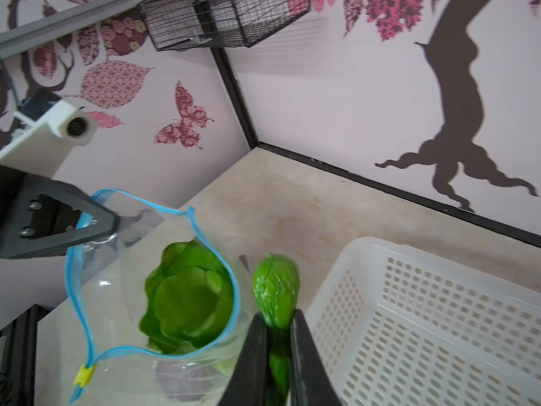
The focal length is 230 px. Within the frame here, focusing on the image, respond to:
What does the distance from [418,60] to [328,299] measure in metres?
0.365

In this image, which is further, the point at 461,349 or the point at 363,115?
the point at 363,115

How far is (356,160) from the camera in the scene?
1.799ft

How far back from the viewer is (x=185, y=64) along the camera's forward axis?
62.3 cm

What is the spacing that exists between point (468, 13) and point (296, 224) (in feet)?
1.333

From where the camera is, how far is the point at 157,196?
69.8 cm

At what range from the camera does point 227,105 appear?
739 millimetres

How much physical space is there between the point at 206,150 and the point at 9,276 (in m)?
0.545

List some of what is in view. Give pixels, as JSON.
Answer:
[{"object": "small yellow slider", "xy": [84, 376]}]

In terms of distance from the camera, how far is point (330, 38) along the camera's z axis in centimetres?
41.6

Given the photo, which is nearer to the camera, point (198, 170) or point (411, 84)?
point (411, 84)

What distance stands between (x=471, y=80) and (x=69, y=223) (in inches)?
20.70

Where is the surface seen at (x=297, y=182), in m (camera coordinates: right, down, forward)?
(0.072, -0.051, 0.592)

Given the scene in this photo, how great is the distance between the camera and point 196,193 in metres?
0.776

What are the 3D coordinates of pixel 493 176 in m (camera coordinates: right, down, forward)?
(0.367, -0.042, 0.359)

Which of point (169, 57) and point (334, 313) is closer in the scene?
point (334, 313)

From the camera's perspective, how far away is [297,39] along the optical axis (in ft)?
1.532

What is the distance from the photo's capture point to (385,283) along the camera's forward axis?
318 millimetres
